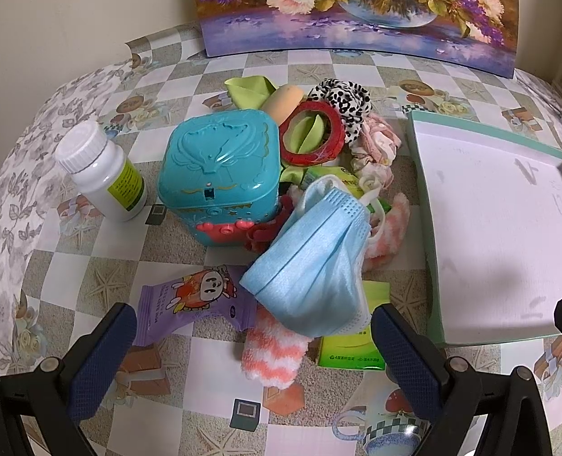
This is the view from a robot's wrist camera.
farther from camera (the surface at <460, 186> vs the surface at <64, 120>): The surface at <64, 120>.
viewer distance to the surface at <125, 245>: 245 millimetres.
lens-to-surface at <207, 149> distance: 172 millimetres.
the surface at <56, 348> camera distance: 194 millimetres.
